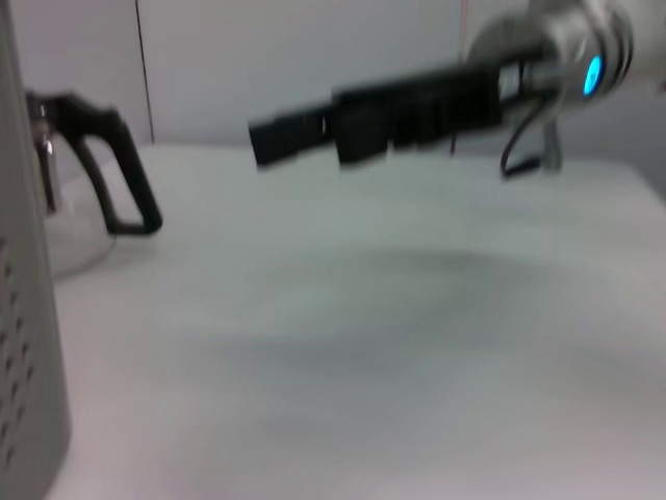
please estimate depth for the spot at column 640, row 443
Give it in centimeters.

Estimated at 29 cm.

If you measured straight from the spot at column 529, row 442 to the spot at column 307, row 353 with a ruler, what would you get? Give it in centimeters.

Estimated: 13 cm.

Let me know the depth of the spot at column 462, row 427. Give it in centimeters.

30 cm, roughly.

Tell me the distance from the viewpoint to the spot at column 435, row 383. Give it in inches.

Looks like 13 in.

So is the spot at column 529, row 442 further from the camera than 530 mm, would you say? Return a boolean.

false

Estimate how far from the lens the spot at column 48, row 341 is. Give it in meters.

It's roughly 0.25 m from the lens.

